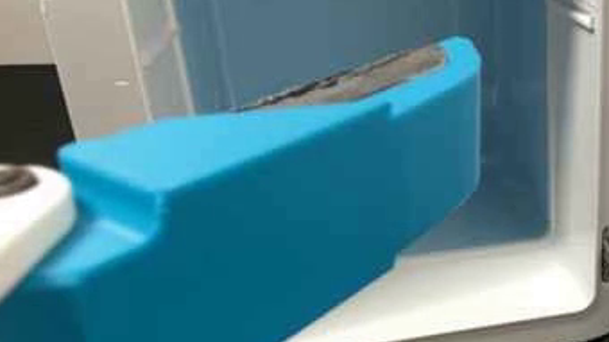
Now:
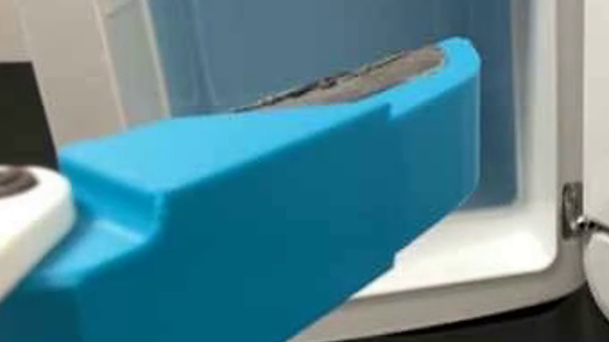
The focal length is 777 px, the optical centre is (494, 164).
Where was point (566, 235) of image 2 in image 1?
[606, 278]
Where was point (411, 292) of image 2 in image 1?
[441, 336]
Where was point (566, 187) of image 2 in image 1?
[606, 229]
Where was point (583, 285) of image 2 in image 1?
out of view
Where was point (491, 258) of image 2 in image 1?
[527, 298]
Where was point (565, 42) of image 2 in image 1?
out of view
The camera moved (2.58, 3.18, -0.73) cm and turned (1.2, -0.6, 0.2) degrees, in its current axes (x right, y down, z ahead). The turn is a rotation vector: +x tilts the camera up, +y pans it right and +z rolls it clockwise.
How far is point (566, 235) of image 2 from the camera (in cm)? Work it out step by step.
In image 1: (606, 278)
Lens distortion: small
With the camera's turn undone = (606, 278) rotated by (-1.2, 0.6, -0.2) degrees = (615, 294)
Disparity in y = 294 - 235 = 59 px
Pixels from centre = 294 - 164 = 130 px
Depth = (focal length * move down - pixels from centre * move ahead) / disparity = (777 * 3.18 - 130 * (-0.73)) / 59 = (2470.86 - (-94.9)) / 59 = 2565.76 / 59 = 43.5 cm
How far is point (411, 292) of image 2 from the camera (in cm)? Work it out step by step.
In image 1: (441, 336)
Lens distortion: small
With the camera's turn undone = (441, 336) rotated by (-1.2, 0.6, -0.2) degrees = (450, 353)
Disparity in y = 353 - 292 = 61 px
Pixels from centre = 353 - 164 = 189 px
Depth = (focal length * move down - pixels from centre * move ahead) / disparity = (777 * 3.18 - 189 * (-0.73)) / 61 = (2470.86 - (-137.97)) / 61 = 2608.83 / 61 = 42.8 cm
